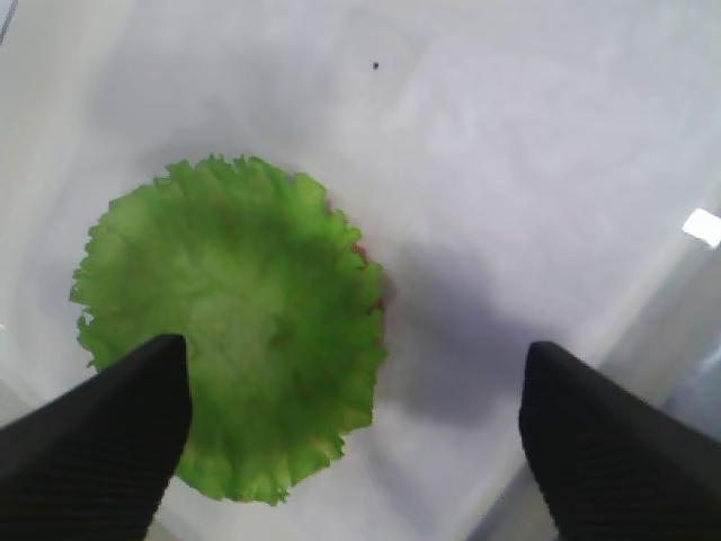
**How far from the camera would you say the surface at x=364, y=490 is? Answer in a sentence.**
That's 194 millimetres.

**Tell me the distance from the viewpoint to the surface at x=421, y=115. Tell me briefly.**
Estimated at 176 millimetres.

**i need the depth for the surface at x=386, y=466
Answer in a sentence.**
Its depth is about 190 millimetres.

**Give me the depth of the surface at x=453, y=17. Tell me briefly.**
Close to 171 millimetres.

**how far away is the surface at x=640, y=391 from the camera in this shot
Tell me briefly.**
Close to 166 millimetres.

